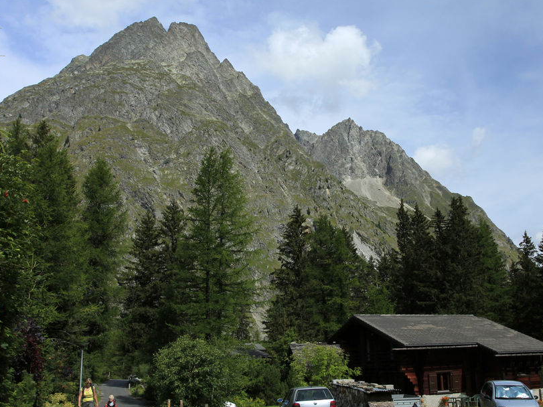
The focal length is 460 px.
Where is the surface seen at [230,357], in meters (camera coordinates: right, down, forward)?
(-2.68, 10.11, 29.58)

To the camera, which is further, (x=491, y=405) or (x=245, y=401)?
(x=245, y=401)

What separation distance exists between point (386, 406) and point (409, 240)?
49.5 meters

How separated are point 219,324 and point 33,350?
49.2 ft

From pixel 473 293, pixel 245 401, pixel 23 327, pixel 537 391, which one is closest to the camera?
pixel 23 327

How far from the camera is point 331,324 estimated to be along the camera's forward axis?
154ft

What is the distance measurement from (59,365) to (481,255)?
52.7 meters

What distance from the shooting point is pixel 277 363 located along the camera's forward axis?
41.7 m

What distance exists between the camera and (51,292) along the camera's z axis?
82.8ft

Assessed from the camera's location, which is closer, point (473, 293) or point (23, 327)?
point (23, 327)

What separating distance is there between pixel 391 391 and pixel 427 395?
8.32 meters

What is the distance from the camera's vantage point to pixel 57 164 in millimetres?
33482

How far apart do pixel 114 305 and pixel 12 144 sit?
21687 millimetres

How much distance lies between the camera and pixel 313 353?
33.2m

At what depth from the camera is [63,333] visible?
101ft

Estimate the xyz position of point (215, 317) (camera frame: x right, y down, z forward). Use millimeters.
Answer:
(-3950, 8003, 31690)

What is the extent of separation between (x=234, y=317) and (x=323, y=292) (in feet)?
61.0

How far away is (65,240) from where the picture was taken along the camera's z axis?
29.2 metres

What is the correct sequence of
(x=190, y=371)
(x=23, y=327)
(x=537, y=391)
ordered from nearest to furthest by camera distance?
(x=23, y=327) → (x=190, y=371) → (x=537, y=391)

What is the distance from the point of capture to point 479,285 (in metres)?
53.8

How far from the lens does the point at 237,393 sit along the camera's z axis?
3042 centimetres

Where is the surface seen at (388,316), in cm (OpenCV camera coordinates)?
(828, 804, 3243)

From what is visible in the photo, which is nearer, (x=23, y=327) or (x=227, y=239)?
(x=23, y=327)
